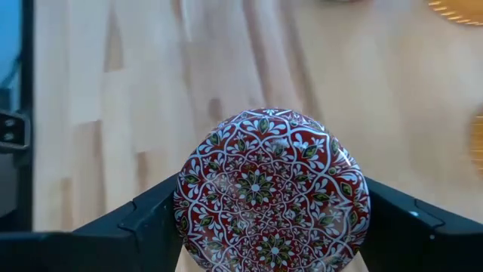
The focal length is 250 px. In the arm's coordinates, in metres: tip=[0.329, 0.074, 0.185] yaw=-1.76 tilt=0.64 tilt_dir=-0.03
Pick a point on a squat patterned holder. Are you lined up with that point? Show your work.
Squat patterned holder: pixel (272, 192)
Going straight down, the gripper lands at: (270, 178)
Gap right in the picture ≈ 0.001 m
Gap up in the picture ≈ -0.008 m
Picture right, in the arm's axes = (cos(yaw), sin(yaw)) = (cos(-1.76), sin(-1.76)) = (-0.188, -0.982)
Picture up, in the arm's axes = (-sin(yaw), cos(yaw)) = (0.982, -0.188)
Move = gap right × picture right + gap up × picture up = 0.001 × (-0.188, -0.982) + (-0.008) × (0.982, -0.188) = (-0.008, 0.001) m
Target = tip + move = (0.329, 0.074) + (-0.008, 0.001) = (0.321, 0.075) m
Length of the move = √((-0.008)² + 0.001²) = 0.008 m
Lined up (within 0.02 m)? 0.008 < 0.02, so yes
